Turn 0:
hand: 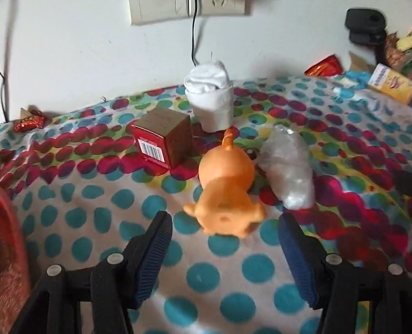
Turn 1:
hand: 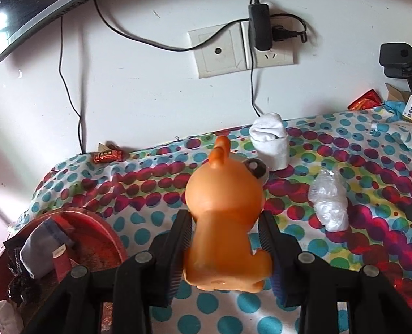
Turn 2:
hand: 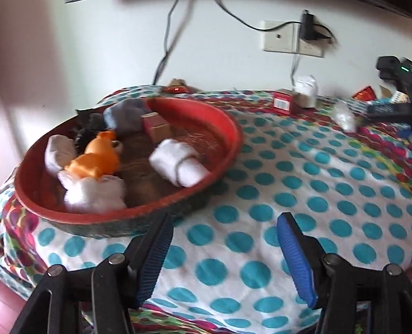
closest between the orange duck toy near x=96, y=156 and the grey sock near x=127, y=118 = The orange duck toy.
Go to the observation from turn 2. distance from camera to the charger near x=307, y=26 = 427 mm.
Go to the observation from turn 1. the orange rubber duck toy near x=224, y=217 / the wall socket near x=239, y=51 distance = 323 mm.
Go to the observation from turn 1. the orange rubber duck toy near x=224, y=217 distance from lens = 94 mm.
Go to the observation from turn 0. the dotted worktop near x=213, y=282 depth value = 151 mm.
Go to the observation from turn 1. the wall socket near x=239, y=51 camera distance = 332 mm.
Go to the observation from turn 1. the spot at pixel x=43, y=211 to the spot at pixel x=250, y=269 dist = 441 mm.
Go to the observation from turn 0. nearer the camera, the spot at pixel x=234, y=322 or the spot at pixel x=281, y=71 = The spot at pixel x=234, y=322.
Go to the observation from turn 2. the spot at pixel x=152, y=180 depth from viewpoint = 267 mm.
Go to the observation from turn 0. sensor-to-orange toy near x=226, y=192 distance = 152 mm.
